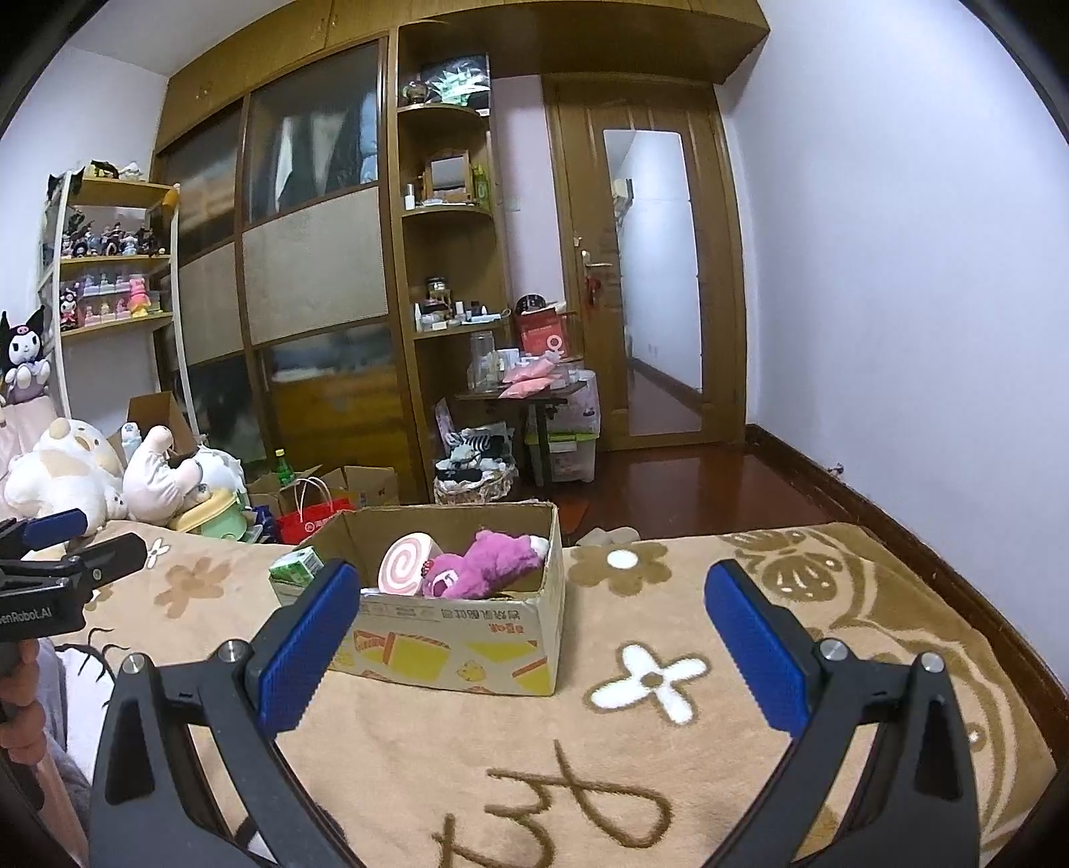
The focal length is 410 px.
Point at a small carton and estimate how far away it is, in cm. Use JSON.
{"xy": [502, 643], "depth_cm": 27.4}
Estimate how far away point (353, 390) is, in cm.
148.3
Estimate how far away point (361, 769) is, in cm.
21.9
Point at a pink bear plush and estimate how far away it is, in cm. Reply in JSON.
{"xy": [495, 559], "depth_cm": 30.7}
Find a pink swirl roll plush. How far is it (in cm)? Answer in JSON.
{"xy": [402, 565], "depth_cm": 37.0}
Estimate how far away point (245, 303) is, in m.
1.295
